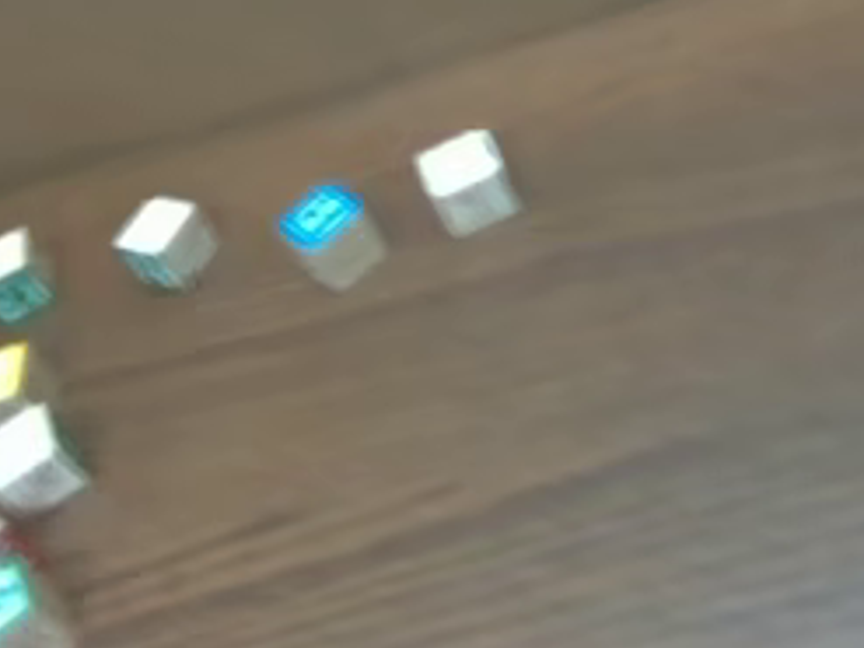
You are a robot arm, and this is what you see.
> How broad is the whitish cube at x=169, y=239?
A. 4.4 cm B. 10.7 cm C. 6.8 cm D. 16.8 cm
A
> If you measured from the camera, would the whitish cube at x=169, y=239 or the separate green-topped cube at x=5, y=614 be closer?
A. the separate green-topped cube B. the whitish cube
A
